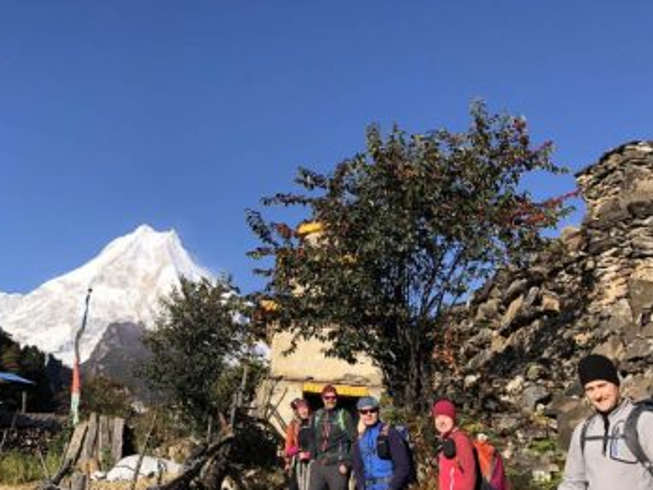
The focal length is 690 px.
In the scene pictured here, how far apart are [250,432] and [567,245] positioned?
28.0 ft

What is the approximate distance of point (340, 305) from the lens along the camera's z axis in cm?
1043

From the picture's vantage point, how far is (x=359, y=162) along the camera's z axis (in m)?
10.7

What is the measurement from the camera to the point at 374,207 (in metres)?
10.5

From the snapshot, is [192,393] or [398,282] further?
[192,393]

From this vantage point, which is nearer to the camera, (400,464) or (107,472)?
(400,464)

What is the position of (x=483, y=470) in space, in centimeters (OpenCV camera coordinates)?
(136, 199, 628)

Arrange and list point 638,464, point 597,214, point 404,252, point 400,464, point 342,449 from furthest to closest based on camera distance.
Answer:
1. point 597,214
2. point 404,252
3. point 342,449
4. point 400,464
5. point 638,464

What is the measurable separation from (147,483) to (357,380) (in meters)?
7.03

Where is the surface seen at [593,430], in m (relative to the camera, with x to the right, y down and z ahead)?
(1.54, 1.09, 4.24)

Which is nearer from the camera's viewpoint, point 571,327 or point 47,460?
point 571,327

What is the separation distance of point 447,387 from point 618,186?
4.61 metres

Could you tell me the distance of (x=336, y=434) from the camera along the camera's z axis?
830 centimetres

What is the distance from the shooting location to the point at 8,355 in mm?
63044

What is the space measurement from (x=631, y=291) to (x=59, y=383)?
6748 centimetres

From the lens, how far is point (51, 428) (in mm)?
25850

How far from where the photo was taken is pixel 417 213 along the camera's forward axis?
34.3 feet

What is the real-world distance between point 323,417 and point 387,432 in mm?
2062

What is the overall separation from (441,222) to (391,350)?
2.22 m

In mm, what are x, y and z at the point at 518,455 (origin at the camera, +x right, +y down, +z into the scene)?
(2557, 2843, 9669)

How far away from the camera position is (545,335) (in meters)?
12.3

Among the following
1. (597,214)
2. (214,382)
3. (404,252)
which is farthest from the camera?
(214,382)

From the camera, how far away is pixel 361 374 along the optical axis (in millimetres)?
19929
